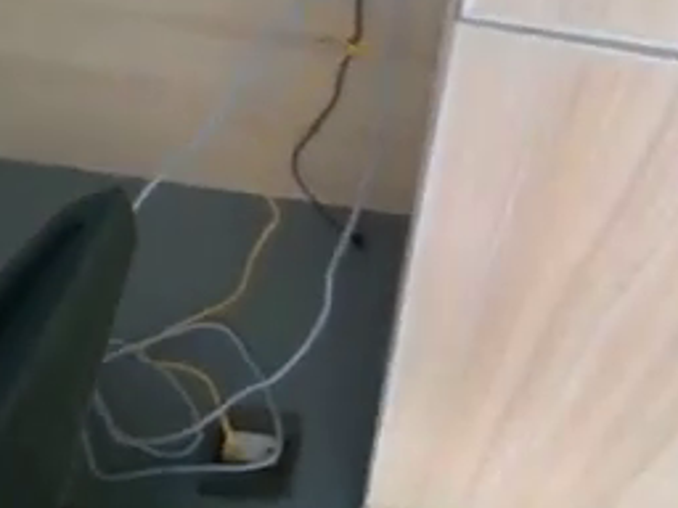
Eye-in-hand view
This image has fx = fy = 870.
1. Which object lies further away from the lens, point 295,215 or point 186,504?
point 295,215
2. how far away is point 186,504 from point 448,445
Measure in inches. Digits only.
18.9
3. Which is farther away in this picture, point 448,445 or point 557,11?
point 448,445
